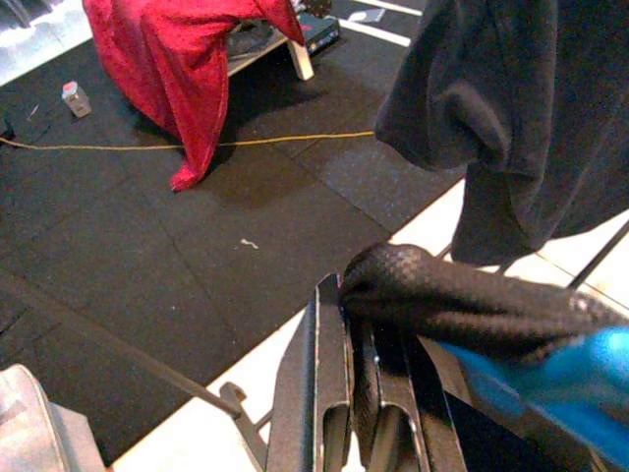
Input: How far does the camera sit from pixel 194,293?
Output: about 102.7 cm
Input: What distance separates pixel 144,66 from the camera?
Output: about 116.4 cm
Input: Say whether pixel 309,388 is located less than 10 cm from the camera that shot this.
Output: yep
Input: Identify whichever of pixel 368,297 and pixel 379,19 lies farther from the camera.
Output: pixel 379,19
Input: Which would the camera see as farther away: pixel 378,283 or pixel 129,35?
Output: pixel 129,35
